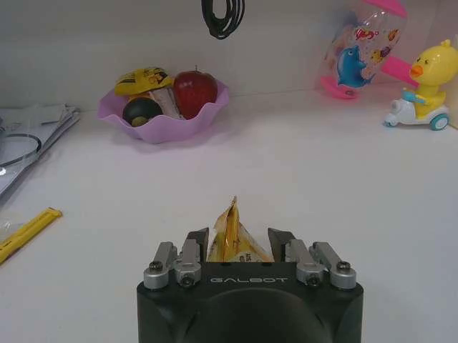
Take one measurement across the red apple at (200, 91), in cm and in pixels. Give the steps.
Physical size ≈ 7.4 cm
Edges: (174, 98), (217, 87)
Size in pixels = √((217 - 174)² + (98 - 87)²) = 44 px
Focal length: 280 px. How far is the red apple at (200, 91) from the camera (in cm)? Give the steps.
Distance from the camera = focal length × physical size / size in pixels = 280 × 7.4 / 44 = 47.1 cm
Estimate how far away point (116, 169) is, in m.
0.390
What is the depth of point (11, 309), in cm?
22.9
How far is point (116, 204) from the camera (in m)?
0.329
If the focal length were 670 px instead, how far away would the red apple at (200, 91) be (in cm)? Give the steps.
Distance from the camera = focal length × physical size / size in pixels = 670 × 7.4 / 44 = 112.7 cm
